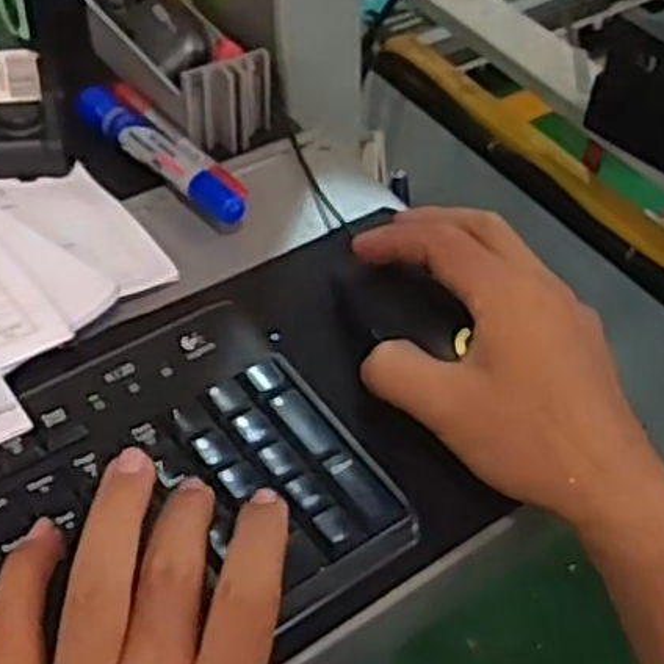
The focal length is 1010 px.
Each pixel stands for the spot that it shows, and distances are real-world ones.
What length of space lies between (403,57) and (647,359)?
0.59m

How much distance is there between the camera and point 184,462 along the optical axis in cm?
40.4

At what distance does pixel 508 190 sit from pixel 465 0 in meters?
0.29

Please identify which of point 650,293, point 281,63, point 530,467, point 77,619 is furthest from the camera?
point 650,293

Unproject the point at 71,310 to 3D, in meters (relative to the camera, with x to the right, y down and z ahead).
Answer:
(-0.113, -0.008, 0.453)

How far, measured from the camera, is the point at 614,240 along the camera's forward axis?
4.236ft

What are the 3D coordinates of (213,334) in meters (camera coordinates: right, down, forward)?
(-0.052, 0.002, 0.456)

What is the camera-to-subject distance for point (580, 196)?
4.325 ft

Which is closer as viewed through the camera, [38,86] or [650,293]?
[38,86]

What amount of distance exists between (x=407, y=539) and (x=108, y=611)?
0.434ft

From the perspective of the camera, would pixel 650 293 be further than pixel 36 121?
Yes

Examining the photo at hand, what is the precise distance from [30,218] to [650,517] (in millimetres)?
329

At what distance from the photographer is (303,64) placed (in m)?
0.62

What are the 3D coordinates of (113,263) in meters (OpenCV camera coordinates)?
(-0.103, -0.031, 0.494)

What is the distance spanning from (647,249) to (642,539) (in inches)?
36.31

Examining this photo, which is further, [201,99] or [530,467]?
[201,99]

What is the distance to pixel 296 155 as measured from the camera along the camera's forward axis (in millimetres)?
570

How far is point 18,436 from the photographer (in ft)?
1.33

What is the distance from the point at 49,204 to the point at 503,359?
256 mm

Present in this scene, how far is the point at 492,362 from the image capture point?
40.1 cm

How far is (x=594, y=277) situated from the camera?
1370 millimetres

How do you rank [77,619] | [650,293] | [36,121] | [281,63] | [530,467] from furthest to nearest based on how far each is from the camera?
[650,293], [281,63], [36,121], [530,467], [77,619]

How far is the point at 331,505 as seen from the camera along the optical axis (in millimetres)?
398
